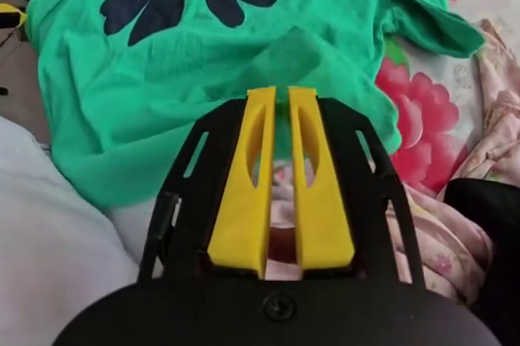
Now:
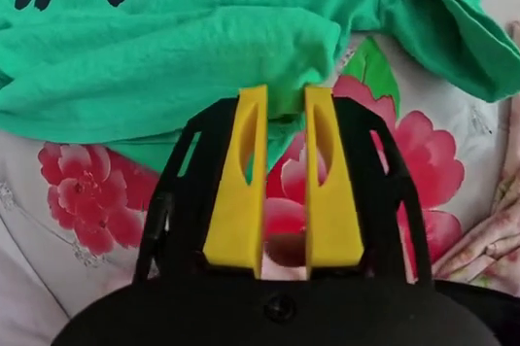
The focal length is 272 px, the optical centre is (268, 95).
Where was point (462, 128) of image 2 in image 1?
[450, 84]
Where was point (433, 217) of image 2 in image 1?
[445, 139]
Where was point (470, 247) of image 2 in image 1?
[476, 154]
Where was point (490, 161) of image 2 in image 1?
[474, 106]
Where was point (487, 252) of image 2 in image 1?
[489, 156]
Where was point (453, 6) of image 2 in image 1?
[433, 11]
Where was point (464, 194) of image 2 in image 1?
[463, 124]
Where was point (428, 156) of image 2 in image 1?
[432, 99]
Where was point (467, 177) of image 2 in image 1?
[462, 113]
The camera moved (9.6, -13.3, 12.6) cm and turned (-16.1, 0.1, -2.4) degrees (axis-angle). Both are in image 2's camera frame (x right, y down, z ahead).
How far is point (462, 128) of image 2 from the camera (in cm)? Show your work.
Match in image 1: (450, 84)
Lens distortion: too large to triangulate
Estimated depth ≈ 21.1 cm
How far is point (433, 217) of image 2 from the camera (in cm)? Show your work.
Match in image 1: (445, 139)
Lens distortion: too large to triangulate
Estimated depth ≈ 20.7 cm
